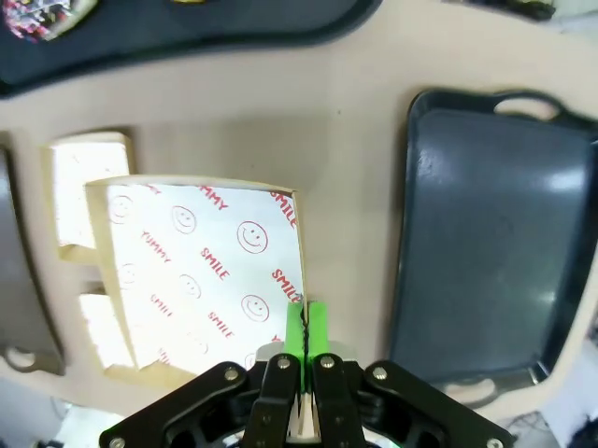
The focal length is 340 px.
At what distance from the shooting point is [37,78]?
0.982 feet

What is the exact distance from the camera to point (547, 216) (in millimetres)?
333

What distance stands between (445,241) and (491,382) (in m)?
0.26

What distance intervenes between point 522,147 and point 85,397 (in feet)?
2.49

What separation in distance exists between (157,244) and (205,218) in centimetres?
3.4

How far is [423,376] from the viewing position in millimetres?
412

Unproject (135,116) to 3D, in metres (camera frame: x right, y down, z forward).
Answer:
(-0.174, -0.123, 0.317)

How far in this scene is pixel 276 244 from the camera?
0.16 m

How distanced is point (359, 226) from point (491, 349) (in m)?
0.27

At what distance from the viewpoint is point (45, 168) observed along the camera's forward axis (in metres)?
0.34

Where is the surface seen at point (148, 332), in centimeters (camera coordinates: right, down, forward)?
(-9.7, 6.4, 19.6)

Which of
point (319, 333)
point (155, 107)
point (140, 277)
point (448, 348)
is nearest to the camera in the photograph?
point (319, 333)

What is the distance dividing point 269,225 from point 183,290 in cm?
6.6

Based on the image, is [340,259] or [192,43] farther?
[340,259]

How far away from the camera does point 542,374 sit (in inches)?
15.66

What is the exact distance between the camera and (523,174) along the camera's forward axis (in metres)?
0.32

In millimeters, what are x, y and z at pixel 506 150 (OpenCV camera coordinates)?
(223, -88, 311)

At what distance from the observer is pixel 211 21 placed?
284 millimetres

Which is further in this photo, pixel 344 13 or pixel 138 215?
pixel 344 13

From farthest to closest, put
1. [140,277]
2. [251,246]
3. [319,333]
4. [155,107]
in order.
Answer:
[155,107], [140,277], [251,246], [319,333]

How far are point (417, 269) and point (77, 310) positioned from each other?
1.501 ft

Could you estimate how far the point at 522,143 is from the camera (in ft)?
1.01
